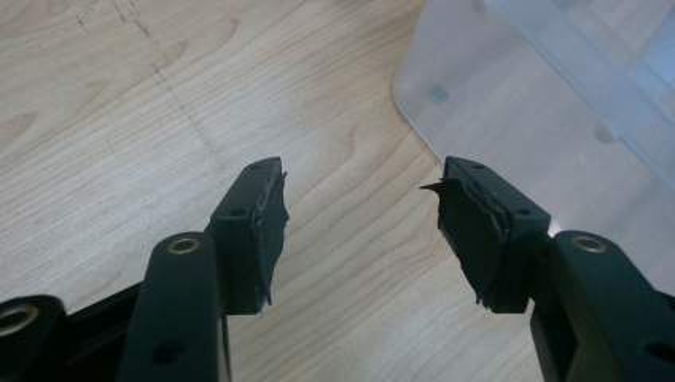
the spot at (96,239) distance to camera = 159 mm
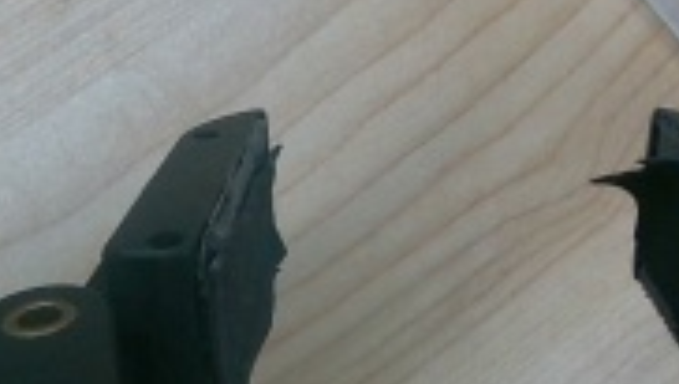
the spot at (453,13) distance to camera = 171 mm
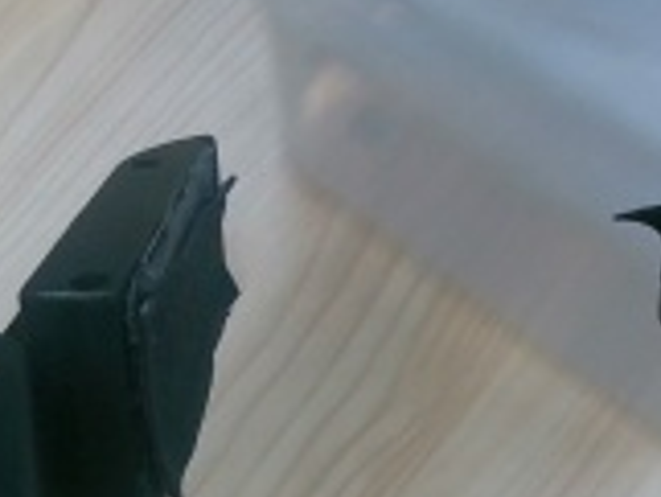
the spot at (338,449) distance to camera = 247 mm
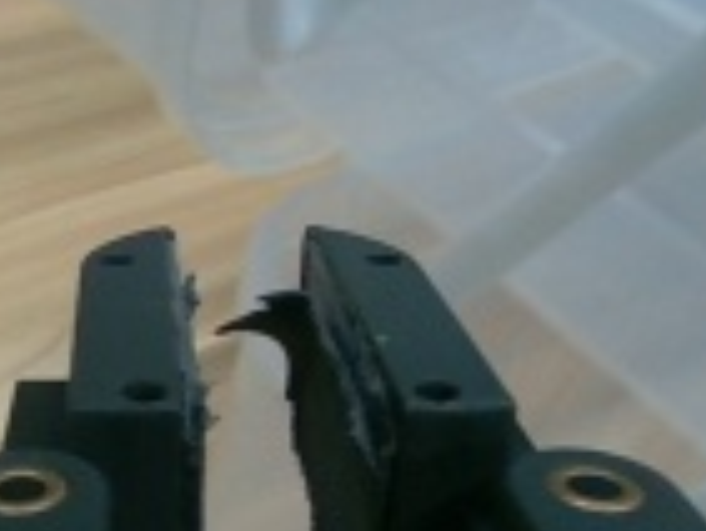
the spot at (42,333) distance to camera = 334 mm
